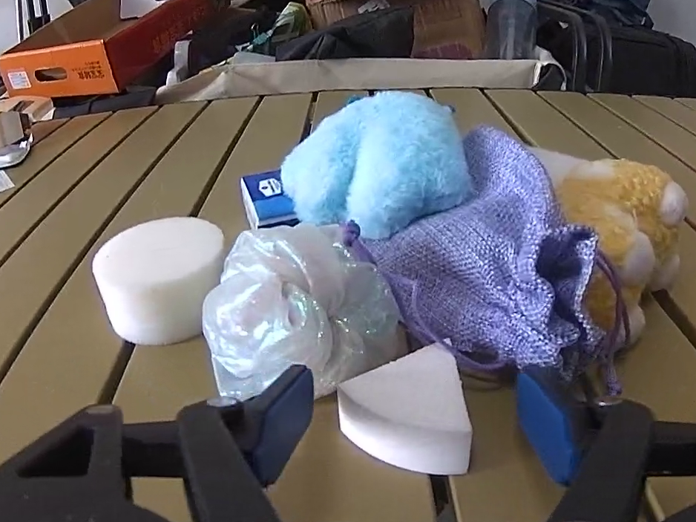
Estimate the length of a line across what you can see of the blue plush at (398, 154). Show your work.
Real size ≈ 8.4 cm
Opposite edges: (292, 204), (459, 127)
Size in the image = √((459 - 292)² + (204 - 127)²) = 184 px
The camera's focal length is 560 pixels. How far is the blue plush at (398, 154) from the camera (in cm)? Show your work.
Distance = focal length × real size / size in the image = 560 × 8.4 / 184 = 25.6 cm
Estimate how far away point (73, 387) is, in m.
0.185
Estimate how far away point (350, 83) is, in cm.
60.3
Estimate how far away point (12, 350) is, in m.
0.200
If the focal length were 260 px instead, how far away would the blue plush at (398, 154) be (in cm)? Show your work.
Distance = focal length × real size / size in the image = 260 × 8.4 / 184 = 11.9 cm
